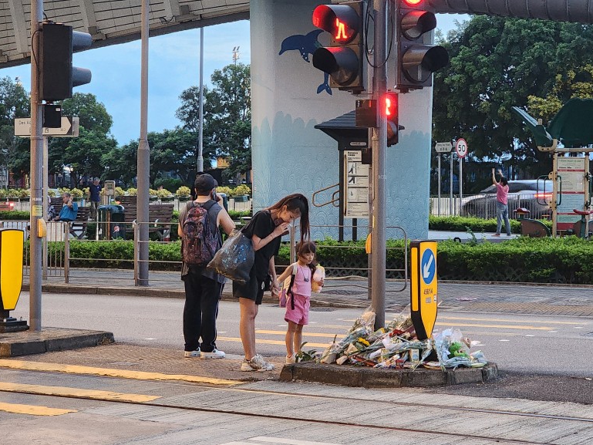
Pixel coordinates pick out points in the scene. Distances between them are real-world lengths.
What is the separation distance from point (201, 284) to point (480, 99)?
154 feet

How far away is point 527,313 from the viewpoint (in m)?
14.4

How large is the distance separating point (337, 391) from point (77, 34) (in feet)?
16.8

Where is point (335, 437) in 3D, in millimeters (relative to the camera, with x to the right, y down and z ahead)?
(247, 1350, 6421)

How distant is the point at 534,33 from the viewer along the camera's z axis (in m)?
52.4

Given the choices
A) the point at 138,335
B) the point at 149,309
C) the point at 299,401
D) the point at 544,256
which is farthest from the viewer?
the point at 544,256

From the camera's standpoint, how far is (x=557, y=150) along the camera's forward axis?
2384 centimetres

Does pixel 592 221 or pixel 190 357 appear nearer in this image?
pixel 190 357

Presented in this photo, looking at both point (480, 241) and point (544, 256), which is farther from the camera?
point (480, 241)

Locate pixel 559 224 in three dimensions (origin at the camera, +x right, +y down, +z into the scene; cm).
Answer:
(613, 5, 2384)

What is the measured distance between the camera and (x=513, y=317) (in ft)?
45.9

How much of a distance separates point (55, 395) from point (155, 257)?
12.0 m

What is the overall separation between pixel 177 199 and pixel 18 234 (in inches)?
1399

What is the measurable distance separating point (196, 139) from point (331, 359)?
207 feet

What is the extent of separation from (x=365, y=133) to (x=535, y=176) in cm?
3773

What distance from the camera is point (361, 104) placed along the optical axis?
29.8 feet

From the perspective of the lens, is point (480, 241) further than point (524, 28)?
No

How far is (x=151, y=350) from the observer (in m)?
10.7

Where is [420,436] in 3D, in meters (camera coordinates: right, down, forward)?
(0.78, 1.35, 6.43)

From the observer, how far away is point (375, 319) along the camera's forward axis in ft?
29.8

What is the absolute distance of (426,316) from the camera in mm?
8966

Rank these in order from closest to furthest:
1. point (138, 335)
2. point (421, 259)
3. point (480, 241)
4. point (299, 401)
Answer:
point (299, 401), point (421, 259), point (138, 335), point (480, 241)

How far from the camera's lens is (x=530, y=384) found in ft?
27.8
